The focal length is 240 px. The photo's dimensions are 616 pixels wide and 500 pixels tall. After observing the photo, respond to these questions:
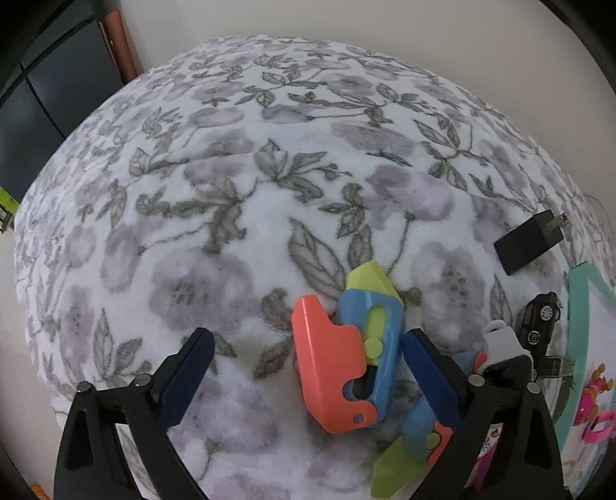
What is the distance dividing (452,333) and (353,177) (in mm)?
129

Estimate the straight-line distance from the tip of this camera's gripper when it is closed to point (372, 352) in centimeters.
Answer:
4.2

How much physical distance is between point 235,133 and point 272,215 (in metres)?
0.103

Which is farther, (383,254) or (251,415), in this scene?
(383,254)

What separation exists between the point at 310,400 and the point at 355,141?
0.623 ft

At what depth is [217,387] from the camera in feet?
0.375

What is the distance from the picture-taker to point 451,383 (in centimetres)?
6.2

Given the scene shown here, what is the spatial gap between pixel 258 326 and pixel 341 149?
0.148 meters

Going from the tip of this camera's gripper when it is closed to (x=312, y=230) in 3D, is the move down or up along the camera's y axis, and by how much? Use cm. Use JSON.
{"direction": "up", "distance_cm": 5.6}

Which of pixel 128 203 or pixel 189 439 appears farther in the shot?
pixel 128 203

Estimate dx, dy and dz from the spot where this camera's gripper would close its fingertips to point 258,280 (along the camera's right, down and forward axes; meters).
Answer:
(-0.028, -0.026, 0.007)

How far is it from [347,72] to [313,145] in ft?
0.609

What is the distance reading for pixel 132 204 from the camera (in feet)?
0.532

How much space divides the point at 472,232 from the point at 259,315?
0.165 metres

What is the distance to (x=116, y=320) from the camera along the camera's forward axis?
0.126 metres

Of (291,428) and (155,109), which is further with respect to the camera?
(155,109)

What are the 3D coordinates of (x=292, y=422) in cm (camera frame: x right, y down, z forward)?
(-0.8, 8.6, 10.8)

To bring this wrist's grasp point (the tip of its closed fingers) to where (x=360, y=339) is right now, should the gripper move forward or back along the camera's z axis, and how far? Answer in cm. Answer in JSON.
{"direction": "back", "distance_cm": 2.6}

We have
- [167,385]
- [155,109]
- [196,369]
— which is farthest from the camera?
[155,109]

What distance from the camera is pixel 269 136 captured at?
18.2cm

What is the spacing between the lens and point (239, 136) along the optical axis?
0.603ft

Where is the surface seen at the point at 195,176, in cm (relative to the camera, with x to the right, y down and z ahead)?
(-9.1, -7.2, 16.9)

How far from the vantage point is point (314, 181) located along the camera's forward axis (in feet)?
0.535

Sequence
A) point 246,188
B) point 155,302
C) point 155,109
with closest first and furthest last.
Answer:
point 155,302
point 246,188
point 155,109

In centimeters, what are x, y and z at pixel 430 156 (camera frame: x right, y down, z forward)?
(11.0, -9.6, 17.4)

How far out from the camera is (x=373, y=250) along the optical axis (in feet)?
0.474

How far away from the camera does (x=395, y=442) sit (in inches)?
3.76
